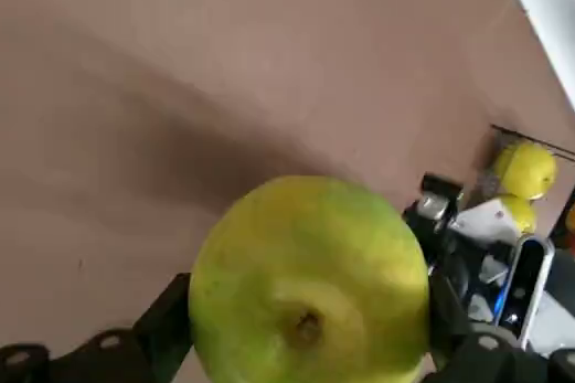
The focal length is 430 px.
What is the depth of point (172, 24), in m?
0.407
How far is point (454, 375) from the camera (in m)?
0.084
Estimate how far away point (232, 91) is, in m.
0.468
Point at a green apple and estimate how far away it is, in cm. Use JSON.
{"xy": [309, 289], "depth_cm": 11.7}
